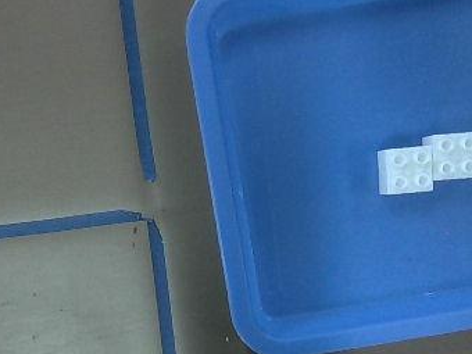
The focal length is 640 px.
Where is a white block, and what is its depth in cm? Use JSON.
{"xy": [407, 167], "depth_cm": 45.2}
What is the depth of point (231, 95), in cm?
46.7
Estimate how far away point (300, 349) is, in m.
0.457
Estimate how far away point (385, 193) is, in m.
0.462
